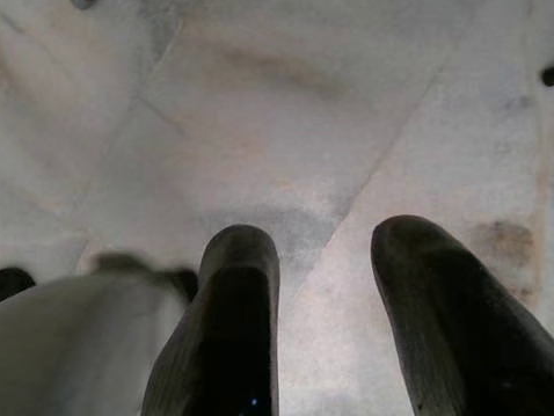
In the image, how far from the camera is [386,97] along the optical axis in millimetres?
632

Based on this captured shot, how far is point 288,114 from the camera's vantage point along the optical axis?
24.71 inches

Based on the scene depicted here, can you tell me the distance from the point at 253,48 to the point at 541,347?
604 millimetres

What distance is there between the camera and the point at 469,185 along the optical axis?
2.085ft

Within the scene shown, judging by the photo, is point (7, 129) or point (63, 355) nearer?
point (63, 355)

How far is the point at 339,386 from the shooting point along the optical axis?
2.050ft

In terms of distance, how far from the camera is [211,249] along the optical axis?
0.291 feet

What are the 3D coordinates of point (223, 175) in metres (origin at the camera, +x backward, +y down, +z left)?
(-0.622, -0.042, 0.072)

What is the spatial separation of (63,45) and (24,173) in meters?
0.172

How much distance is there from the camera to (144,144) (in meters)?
0.618

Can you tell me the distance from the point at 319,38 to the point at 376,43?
0.076 m

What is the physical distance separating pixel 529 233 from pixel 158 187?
0.507m

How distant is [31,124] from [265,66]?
31.4 cm

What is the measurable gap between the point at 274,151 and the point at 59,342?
0.492 metres

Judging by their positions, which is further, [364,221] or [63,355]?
[364,221]

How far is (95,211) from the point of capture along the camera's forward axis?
0.615 metres

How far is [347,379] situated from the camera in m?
0.625

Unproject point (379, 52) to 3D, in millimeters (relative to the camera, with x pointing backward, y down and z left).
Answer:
(-632, -206, -136)

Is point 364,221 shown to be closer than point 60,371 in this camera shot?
No

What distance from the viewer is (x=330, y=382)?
625mm

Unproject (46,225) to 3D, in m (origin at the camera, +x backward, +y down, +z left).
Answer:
(-0.613, 0.023, 0.303)
